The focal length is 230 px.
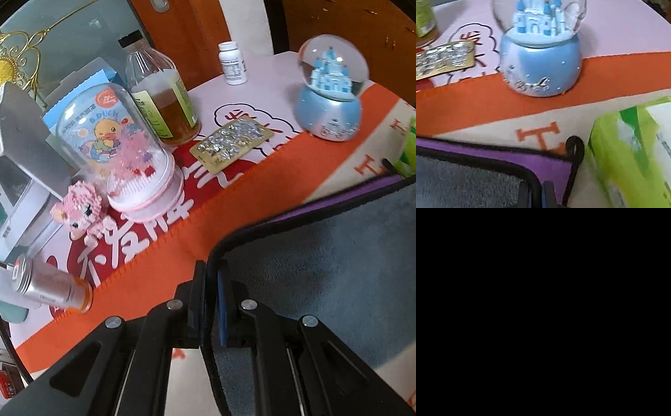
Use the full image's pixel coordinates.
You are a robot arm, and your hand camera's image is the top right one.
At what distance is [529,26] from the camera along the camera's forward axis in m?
0.235

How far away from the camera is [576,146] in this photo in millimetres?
235

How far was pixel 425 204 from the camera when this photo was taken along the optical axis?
0.440 feet

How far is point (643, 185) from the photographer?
150mm

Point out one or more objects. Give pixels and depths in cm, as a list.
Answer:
- counter (666, 72): 32.3 cm

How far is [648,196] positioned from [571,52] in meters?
0.167

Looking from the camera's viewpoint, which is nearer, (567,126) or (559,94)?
(567,126)

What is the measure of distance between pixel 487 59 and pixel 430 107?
112 mm

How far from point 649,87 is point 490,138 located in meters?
0.223

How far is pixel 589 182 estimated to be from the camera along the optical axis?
0.214 metres

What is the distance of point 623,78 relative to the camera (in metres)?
0.309

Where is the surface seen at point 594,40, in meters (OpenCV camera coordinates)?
(0.084, -0.105, 0.366)

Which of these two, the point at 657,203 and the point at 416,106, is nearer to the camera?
the point at 657,203

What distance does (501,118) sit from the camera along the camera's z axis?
0.262 meters

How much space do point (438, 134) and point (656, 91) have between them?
290 mm

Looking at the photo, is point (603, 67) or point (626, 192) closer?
point (626, 192)

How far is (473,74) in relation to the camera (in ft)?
1.027

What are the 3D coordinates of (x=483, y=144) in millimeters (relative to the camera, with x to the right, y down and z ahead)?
(-63, 42, 233)
